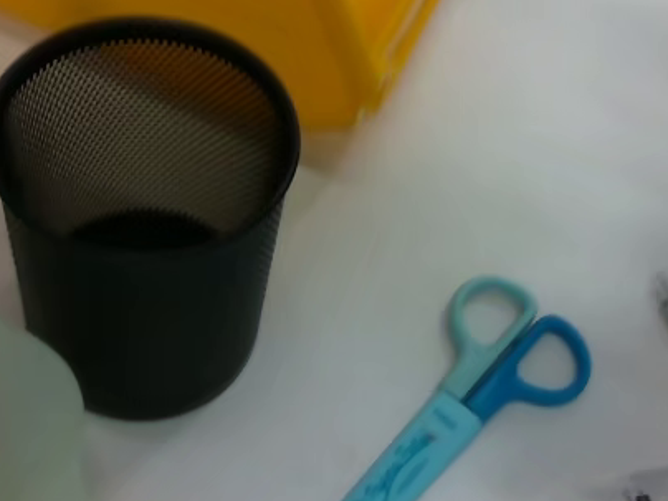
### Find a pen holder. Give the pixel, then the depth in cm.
column 141, row 220, 35.7 centimetres

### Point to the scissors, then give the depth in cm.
column 445, row 437, 33.3 centimetres

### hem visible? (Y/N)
N.

